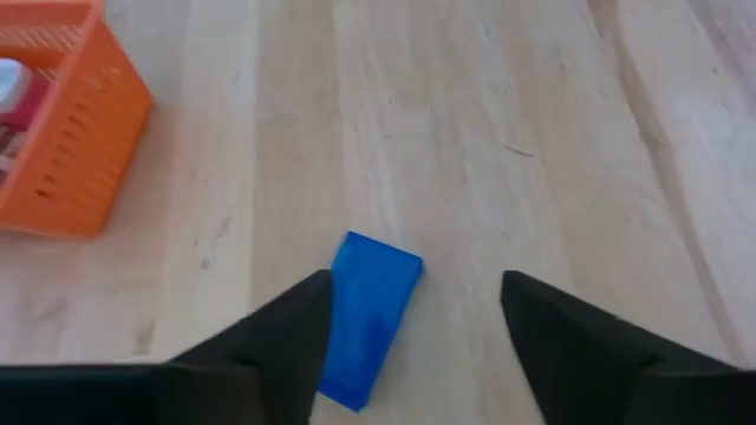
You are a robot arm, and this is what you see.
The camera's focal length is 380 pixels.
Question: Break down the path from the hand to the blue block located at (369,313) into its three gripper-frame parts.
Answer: The blue block located at (369,313) is 1.5 cm left, 2.8 cm down and 2.7 cm forward.

